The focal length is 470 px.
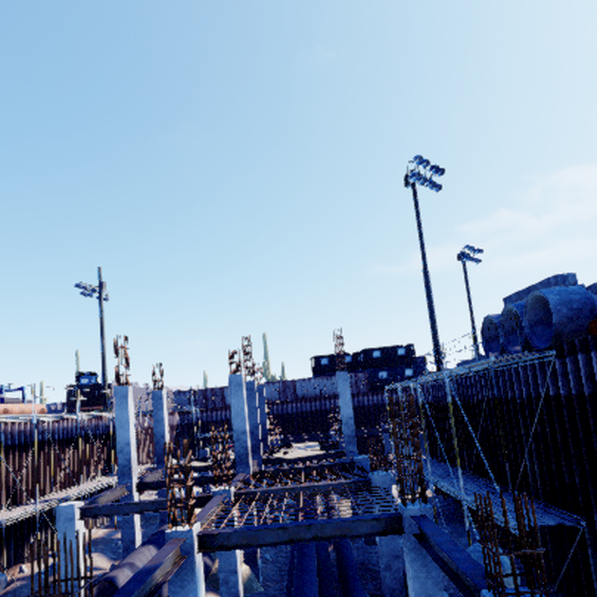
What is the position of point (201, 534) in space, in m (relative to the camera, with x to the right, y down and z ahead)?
(-2.07, 5.03, 9.49)

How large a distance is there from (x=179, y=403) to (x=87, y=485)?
1027 inches

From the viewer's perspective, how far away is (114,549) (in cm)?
2165

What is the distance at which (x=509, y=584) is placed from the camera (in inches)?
494

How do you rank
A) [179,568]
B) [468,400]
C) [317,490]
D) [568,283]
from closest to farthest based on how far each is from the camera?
1. [179,568]
2. [317,490]
3. [468,400]
4. [568,283]

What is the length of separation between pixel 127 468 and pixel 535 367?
16.0 meters

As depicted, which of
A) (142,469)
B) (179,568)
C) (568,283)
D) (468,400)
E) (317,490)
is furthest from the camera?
(142,469)

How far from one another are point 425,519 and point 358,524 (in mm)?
1435

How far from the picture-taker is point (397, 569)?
44.7 ft

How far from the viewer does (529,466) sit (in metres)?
13.3

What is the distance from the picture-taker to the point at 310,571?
486 inches

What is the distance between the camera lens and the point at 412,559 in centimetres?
918

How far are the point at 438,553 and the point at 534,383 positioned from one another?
21.9 ft

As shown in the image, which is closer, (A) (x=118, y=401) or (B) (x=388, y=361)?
(A) (x=118, y=401)

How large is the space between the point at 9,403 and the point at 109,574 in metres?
15.2

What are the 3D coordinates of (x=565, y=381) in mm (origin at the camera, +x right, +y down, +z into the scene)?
(6444, 2053, 11369)

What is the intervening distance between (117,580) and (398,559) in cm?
844

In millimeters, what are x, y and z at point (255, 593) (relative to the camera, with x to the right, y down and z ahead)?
(-1549, 10695, 15990)

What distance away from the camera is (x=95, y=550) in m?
21.4

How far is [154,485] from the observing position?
19271mm

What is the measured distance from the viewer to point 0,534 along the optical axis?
19.0 metres

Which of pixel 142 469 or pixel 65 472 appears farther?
pixel 142 469

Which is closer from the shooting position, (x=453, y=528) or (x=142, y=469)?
(x=453, y=528)
